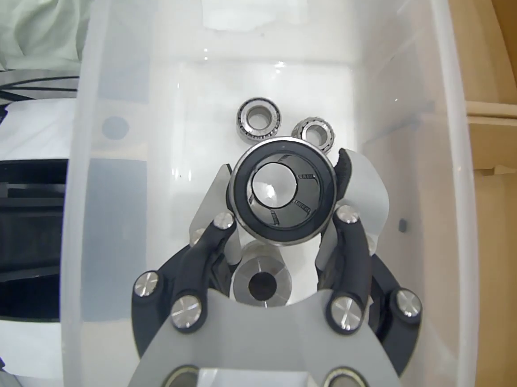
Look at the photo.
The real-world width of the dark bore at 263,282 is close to 1.8 cm.
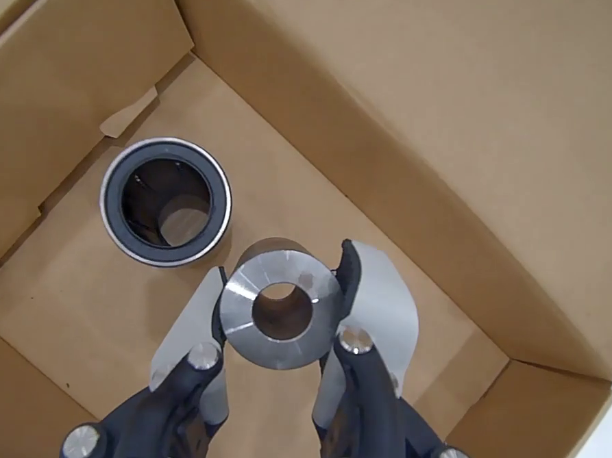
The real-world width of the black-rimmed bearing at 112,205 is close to 5.0 cm.
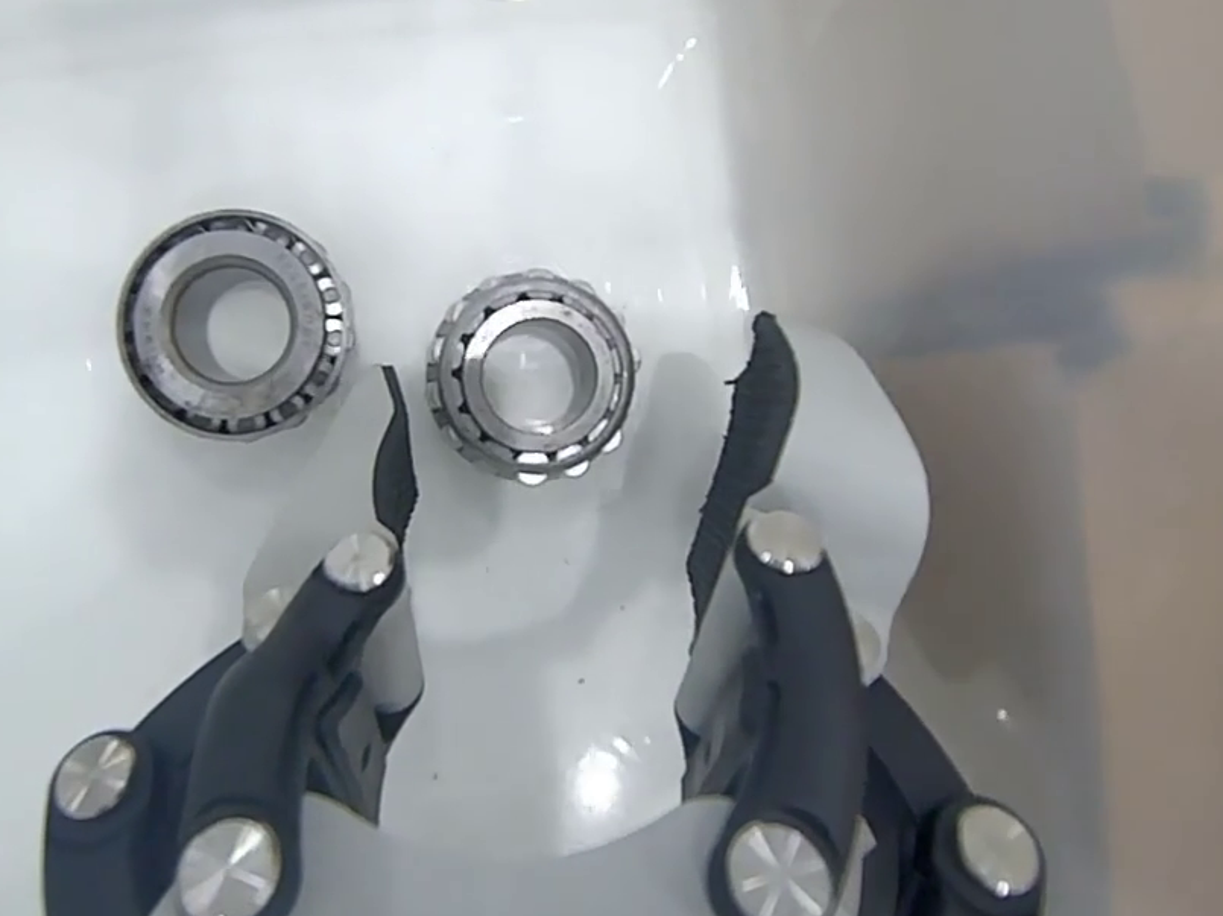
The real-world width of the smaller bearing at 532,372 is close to 3.6 cm.
